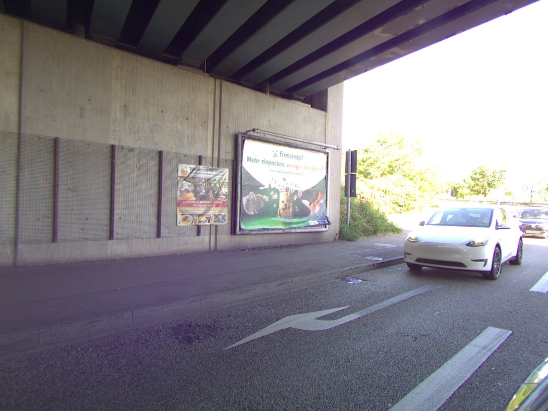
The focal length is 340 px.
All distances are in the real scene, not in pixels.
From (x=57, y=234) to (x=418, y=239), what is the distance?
7.97m

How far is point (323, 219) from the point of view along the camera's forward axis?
11.5 m

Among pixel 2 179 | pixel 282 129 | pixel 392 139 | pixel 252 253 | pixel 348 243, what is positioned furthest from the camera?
pixel 392 139

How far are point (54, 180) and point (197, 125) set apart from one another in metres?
3.43

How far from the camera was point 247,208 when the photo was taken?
31.5 ft

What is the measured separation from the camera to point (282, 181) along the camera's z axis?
10.5 meters

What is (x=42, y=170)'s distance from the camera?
653cm

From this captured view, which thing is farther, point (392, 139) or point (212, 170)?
point (392, 139)

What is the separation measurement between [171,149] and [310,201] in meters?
4.93

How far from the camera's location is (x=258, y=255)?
28.2 ft

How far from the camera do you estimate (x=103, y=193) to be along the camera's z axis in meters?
7.26

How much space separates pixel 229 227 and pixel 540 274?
7.47 m

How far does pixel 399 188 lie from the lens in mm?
48321

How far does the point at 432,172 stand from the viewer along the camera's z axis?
59864 millimetres

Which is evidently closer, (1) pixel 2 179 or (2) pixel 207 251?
(1) pixel 2 179

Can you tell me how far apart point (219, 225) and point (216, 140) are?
2.20 m

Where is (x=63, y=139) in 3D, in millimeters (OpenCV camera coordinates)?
(-4200, -1259, 6741)

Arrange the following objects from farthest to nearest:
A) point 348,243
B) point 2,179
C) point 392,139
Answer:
point 392,139 > point 348,243 > point 2,179

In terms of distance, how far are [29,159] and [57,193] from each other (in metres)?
0.76

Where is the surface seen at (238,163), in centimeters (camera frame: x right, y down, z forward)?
(-98, -112, 936)

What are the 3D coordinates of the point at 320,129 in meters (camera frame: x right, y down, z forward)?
(1.60, -2.53, 11.71)

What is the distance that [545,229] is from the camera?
17.7m

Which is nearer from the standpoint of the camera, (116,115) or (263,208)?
(116,115)
